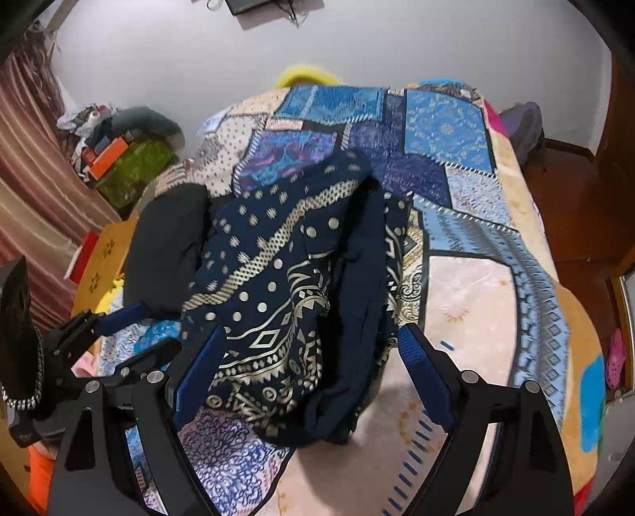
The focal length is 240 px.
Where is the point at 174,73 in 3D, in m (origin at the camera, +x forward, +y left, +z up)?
(0.909, 0.766, 1.079)

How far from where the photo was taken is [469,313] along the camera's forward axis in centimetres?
16.6

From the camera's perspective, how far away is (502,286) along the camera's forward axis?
165 mm

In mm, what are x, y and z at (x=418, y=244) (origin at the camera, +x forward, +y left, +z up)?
(222, -105, 19)

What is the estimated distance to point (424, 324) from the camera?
183 millimetres

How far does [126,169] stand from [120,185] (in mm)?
133

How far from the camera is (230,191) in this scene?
445 mm

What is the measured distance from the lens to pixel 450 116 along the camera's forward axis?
1.298 ft

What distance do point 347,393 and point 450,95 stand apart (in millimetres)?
629

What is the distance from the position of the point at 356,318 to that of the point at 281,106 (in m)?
0.528

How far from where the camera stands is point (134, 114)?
944 millimetres

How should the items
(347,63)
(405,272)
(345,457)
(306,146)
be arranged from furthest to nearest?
(347,63) → (306,146) → (405,272) → (345,457)

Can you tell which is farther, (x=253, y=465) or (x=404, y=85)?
(x=404, y=85)

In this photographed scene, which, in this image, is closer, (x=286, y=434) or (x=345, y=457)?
(x=345, y=457)

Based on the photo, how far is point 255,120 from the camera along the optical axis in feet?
1.583

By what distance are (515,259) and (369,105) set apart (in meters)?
0.424

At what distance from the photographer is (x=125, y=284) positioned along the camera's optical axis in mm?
354
